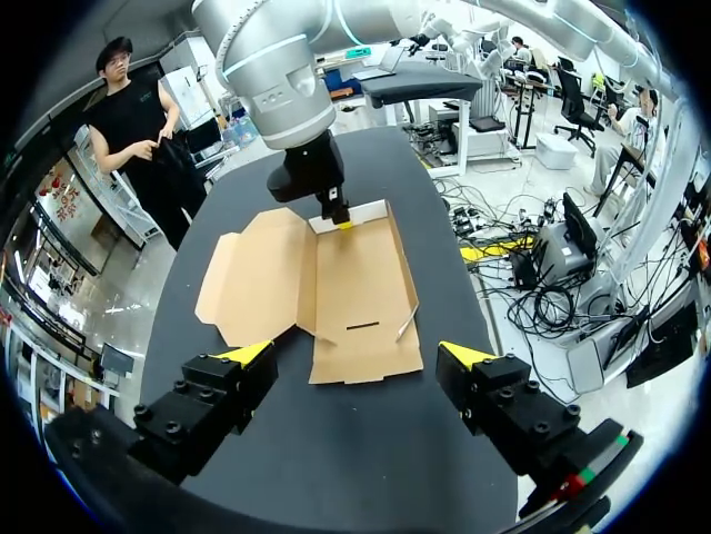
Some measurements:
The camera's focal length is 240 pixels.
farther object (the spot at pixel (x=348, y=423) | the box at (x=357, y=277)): the box at (x=357, y=277)
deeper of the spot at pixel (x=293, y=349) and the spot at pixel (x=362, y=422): the spot at pixel (x=293, y=349)
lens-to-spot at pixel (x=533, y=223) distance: 119.4 cm
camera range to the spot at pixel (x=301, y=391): 26.9 cm
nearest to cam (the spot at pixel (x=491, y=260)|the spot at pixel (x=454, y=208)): the spot at pixel (x=491, y=260)
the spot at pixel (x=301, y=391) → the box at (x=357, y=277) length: 18.4 cm
